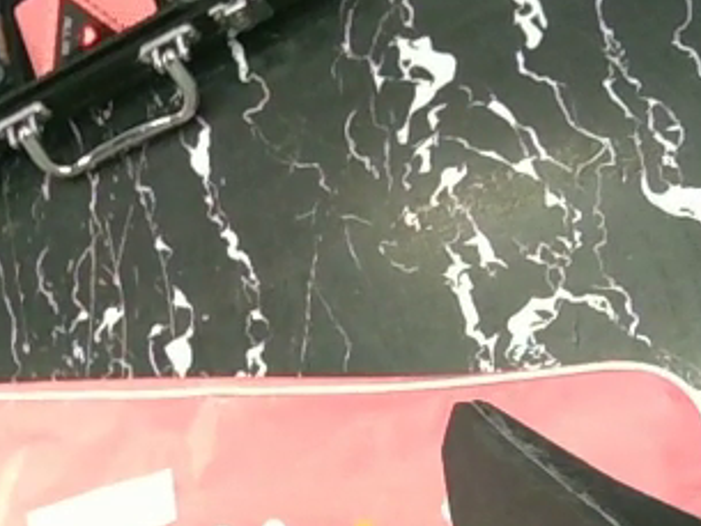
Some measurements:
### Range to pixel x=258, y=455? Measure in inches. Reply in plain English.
The range from the camera to pixel x=258, y=455 is 17.2in.

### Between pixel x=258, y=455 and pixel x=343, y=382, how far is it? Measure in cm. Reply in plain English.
Measured in 3D, the distance from pixel x=343, y=382 to pixel x=258, y=455 is 5.0cm.

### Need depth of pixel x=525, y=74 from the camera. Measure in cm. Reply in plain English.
The z-distance from the camera to pixel x=525, y=74 is 48.4cm.

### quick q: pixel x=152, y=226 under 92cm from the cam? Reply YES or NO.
YES

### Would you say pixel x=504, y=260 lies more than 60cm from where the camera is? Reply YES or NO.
NO

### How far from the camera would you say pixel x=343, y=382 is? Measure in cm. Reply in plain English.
From the viewpoint of this photo, pixel x=343, y=382 is 44.8cm away.

